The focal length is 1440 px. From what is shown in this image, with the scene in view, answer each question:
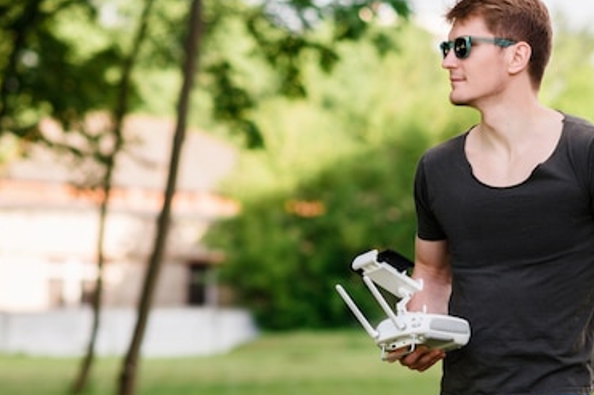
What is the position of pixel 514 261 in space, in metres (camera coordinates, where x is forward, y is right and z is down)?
(3.91, 0.59, 0.17)

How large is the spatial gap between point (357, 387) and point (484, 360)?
19.2 metres

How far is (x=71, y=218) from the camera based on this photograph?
5517 centimetres

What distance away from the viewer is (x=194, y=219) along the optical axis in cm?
5665

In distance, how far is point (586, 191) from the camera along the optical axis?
3.82m

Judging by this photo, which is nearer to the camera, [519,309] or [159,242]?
[519,309]

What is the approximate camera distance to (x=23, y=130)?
879 inches

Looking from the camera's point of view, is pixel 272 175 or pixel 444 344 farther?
pixel 272 175

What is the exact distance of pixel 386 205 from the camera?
52.4 m

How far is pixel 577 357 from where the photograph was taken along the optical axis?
3.88m

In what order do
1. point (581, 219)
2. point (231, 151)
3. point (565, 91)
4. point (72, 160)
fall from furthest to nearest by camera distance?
1. point (231, 151)
2. point (565, 91)
3. point (72, 160)
4. point (581, 219)

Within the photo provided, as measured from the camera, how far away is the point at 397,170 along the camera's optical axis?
172ft

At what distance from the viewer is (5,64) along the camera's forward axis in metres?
24.6

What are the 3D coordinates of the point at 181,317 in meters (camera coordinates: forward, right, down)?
(48.68, -3.89, 4.05)

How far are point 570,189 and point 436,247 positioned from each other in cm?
52

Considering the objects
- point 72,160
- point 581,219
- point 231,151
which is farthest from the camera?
point 231,151

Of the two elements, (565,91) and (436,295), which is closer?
(436,295)

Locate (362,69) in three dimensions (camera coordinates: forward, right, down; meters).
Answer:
(71.42, 3.24, -6.31)

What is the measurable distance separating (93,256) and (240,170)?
6.82 m

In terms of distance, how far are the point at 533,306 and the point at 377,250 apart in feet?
1.49

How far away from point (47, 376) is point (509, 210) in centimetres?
2646

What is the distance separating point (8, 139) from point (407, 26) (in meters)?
12.9

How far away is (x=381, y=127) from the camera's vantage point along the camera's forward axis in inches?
2087
